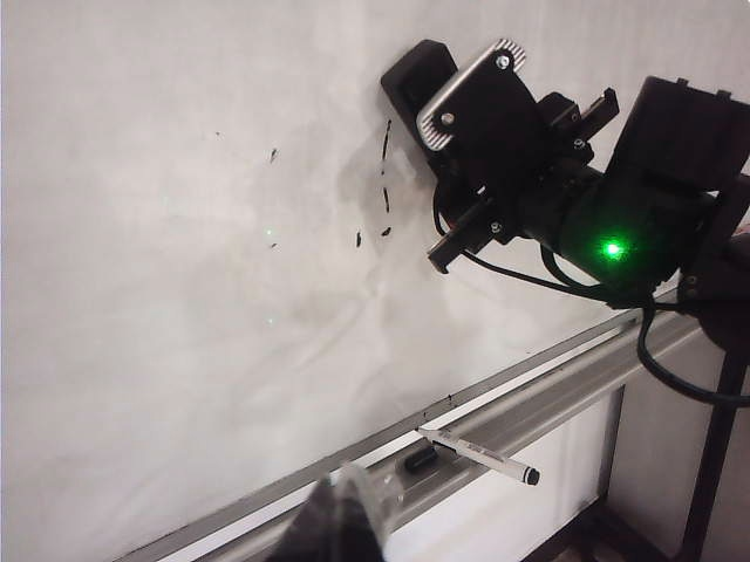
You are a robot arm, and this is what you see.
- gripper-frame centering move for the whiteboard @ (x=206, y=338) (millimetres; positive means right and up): -120, -140
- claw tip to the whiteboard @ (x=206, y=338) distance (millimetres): 307
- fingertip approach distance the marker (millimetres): 278
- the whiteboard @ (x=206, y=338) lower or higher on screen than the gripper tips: higher
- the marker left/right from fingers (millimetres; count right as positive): 119
